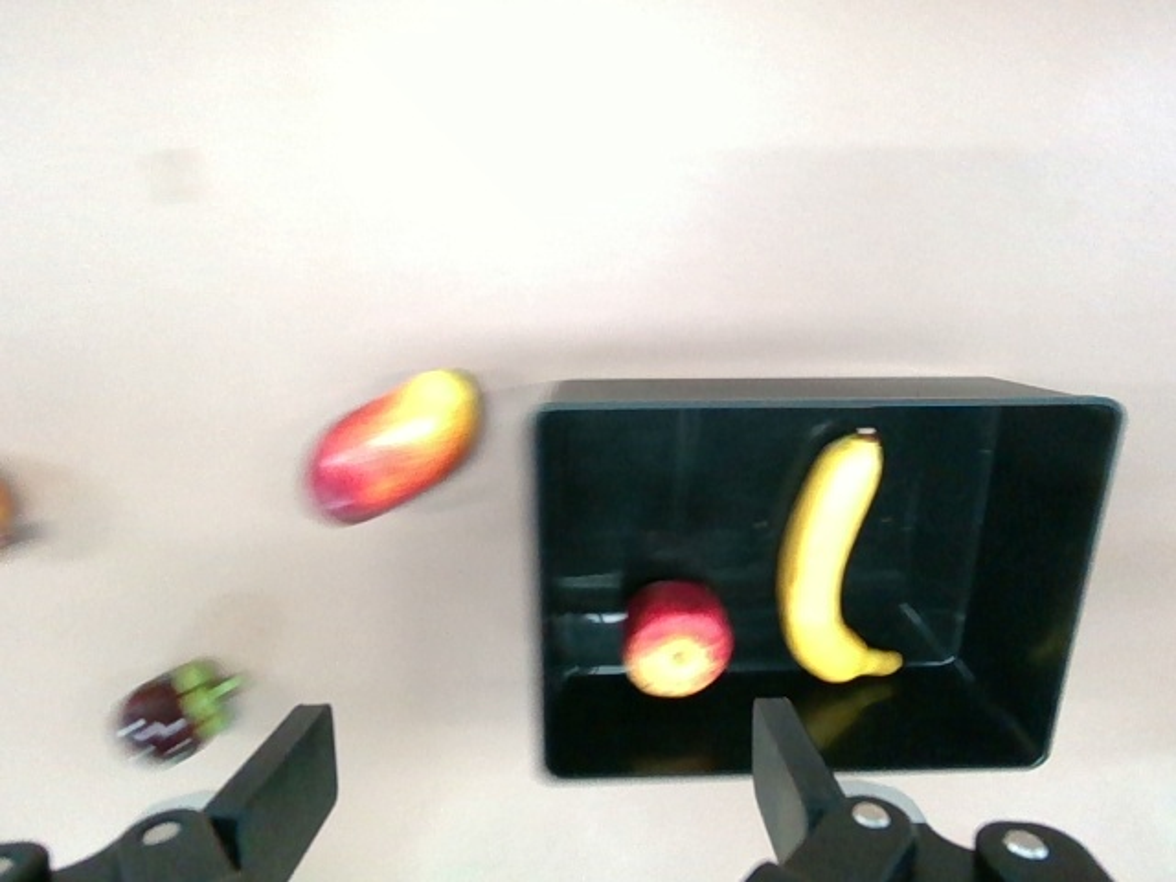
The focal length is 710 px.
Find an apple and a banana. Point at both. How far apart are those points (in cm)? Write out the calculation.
Apple: at (680, 638), depth ≈ 45.6 cm
Banana: at (842, 478), depth ≈ 45.6 cm
Gap in the image plane ≈ 14.6 cm
Depth gap = 45.6 − 45.6 = 0.0 cm
Total distance = √(gap in the image plane² + depth gap²) = √(14.6² + 0.0²) = 14.6 cm
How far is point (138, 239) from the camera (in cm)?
42.9
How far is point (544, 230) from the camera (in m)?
0.43
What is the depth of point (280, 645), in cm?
51.9
